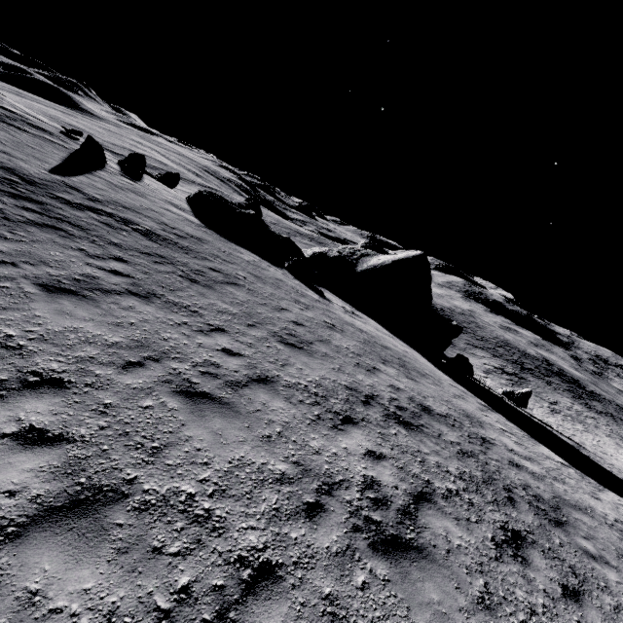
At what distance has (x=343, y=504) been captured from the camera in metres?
5.18

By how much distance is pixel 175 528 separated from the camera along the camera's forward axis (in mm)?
3762

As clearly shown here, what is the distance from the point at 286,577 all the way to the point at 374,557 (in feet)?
4.89

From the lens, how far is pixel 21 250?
761cm

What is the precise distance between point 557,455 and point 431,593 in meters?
12.8

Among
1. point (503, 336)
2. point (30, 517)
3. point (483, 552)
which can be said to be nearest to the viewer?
point (30, 517)

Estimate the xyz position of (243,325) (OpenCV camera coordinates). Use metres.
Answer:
(-2.05, 0.43, 9.45)

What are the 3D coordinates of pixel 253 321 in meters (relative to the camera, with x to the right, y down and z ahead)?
(-1.86, 0.33, 10.01)

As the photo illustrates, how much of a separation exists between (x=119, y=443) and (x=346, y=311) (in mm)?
14584

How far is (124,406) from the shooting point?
196 inches

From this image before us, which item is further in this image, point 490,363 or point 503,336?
point 503,336

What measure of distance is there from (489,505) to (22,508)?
328 inches

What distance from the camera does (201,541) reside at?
3758 mm

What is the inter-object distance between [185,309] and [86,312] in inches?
96.6

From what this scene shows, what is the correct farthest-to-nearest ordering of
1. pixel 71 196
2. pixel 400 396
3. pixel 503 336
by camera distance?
1. pixel 503 336
2. pixel 71 196
3. pixel 400 396

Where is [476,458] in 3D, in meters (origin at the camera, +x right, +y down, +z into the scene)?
(4.68, 4.15, 8.83)

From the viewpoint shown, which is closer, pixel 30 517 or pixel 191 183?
pixel 30 517

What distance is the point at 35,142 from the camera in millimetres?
16906

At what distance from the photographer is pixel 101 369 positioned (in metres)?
5.44

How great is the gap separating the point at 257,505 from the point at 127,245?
9.82 metres

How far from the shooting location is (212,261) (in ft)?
44.1

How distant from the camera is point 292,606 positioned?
3580 mm

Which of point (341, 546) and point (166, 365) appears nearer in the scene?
point (341, 546)
